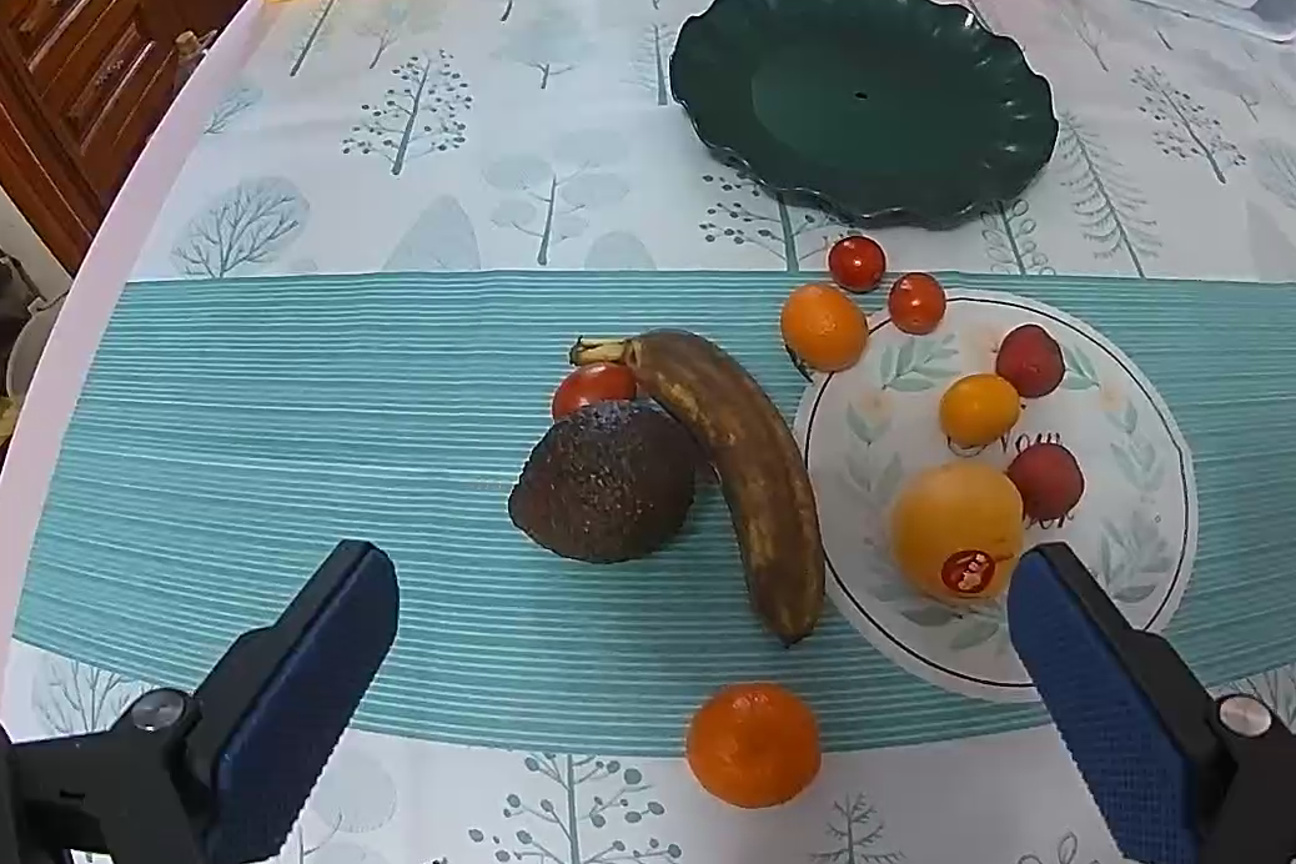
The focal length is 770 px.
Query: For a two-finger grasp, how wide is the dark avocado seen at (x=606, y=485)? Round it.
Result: ~6 cm
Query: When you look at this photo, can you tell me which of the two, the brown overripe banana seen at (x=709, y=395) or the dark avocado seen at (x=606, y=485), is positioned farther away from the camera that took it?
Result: The brown overripe banana
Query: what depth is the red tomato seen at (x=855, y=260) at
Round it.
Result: ~37 cm
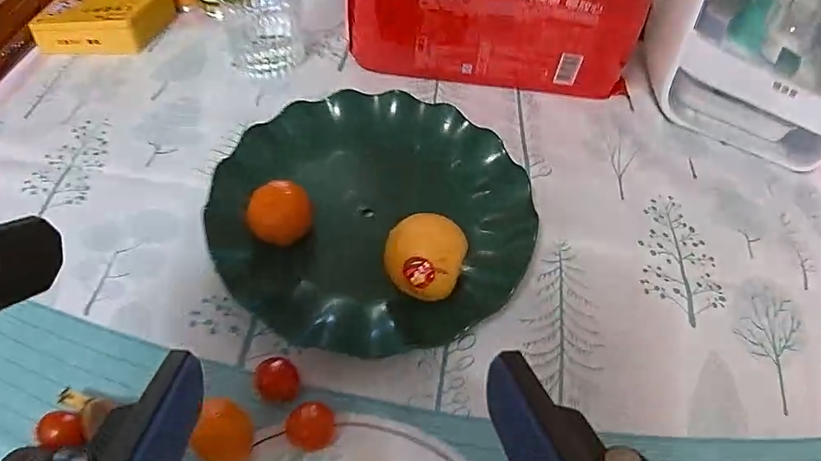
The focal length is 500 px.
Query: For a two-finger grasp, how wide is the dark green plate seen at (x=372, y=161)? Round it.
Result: ~24 cm
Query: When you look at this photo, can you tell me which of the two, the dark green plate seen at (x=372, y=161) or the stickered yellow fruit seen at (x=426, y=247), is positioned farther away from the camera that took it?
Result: The dark green plate
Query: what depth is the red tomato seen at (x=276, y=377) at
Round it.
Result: ~29 cm
